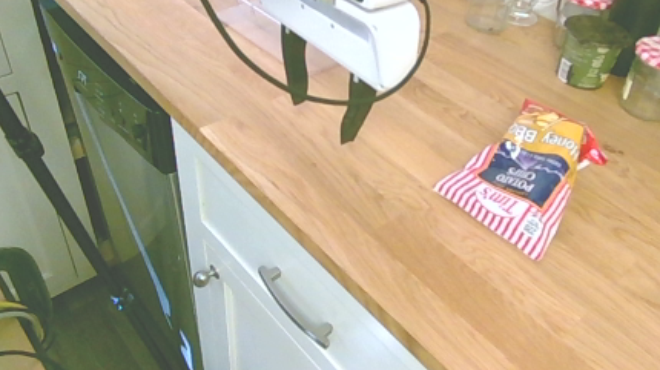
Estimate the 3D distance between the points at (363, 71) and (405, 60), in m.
0.043
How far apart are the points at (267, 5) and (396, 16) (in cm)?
18.1
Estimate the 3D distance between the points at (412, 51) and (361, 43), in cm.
4.5
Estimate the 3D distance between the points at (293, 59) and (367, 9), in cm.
16.1
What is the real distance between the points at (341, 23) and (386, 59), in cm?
6.3
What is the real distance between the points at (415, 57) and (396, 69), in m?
0.024
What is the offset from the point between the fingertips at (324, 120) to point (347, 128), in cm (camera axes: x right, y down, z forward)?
2.7, 0.9, -4.8
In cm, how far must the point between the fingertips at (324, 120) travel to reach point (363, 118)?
6.1
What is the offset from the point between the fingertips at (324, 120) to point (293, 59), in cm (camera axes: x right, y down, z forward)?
-3.1, -6.5, -1.8
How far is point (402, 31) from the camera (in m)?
0.506
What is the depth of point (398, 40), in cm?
50.6
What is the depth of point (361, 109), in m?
0.593
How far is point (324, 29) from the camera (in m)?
0.563
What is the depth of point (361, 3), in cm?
49.8
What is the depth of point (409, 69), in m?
0.533
